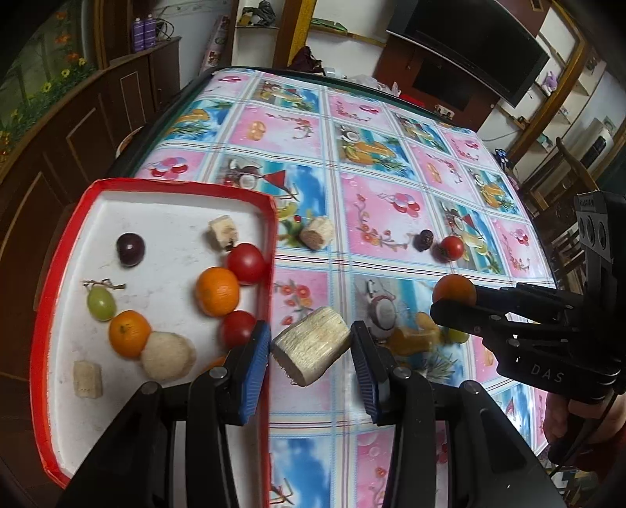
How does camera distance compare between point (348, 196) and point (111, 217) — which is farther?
point (348, 196)

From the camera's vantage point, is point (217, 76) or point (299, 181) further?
point (217, 76)

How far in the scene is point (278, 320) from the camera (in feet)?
0.61

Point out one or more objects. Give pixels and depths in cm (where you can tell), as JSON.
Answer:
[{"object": "green grape", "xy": [458, 335]}, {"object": "tomato", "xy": [452, 248], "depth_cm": 24.0}, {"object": "pale sugarcane chunk", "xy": [311, 350], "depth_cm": 10.4}, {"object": "dark date", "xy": [425, 239], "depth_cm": 24.6}]

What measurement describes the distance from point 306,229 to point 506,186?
50.5cm

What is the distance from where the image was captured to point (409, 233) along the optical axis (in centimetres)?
26.3

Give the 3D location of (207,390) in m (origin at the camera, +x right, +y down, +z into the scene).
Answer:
(-0.033, 0.041, 0.065)

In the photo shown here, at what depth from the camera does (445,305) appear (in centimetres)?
14.3

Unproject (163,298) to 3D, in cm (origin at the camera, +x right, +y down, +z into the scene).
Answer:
(-11.6, 2.7, 16.4)

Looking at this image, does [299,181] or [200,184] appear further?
[299,181]

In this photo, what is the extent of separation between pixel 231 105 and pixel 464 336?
443mm

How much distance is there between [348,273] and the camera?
220mm

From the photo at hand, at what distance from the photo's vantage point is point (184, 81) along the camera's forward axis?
108.1cm

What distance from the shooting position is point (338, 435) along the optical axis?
0.495ft

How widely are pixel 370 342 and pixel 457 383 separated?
0.18m

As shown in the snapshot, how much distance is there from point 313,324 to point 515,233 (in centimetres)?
45.2

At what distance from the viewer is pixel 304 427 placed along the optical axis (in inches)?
5.92

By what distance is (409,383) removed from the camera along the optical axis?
0.07 metres
